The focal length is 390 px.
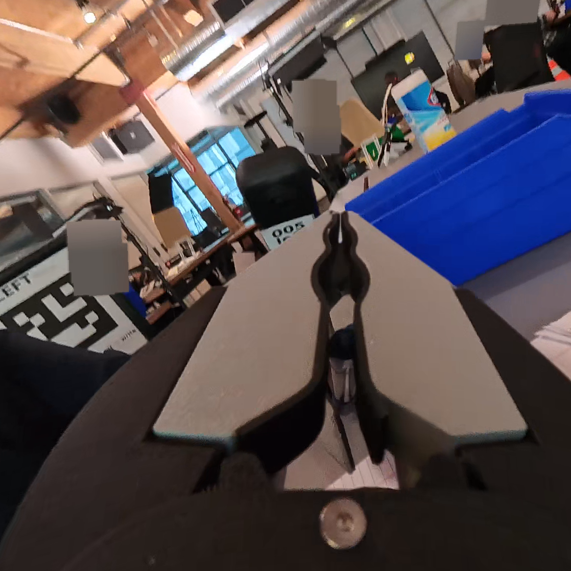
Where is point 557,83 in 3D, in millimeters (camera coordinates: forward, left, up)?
(857, -685, 509)

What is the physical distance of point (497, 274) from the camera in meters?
0.343

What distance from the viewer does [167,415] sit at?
0.072 metres

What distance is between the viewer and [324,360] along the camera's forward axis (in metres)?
0.078

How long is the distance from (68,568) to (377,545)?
3.6 cm

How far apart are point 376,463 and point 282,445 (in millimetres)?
205

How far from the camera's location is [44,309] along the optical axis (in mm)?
889

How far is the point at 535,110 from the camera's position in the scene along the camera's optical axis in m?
0.418

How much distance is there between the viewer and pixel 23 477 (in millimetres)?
404

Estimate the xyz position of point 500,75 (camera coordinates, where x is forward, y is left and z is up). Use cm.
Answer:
(206.4, -128.0, 124.9)

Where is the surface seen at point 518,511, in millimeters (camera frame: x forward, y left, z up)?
(50, -31, -29)

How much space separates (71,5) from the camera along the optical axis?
3768mm

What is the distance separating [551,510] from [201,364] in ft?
0.202

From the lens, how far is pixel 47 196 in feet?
15.398

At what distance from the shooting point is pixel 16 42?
368.2 centimetres

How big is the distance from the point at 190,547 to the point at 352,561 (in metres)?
0.019
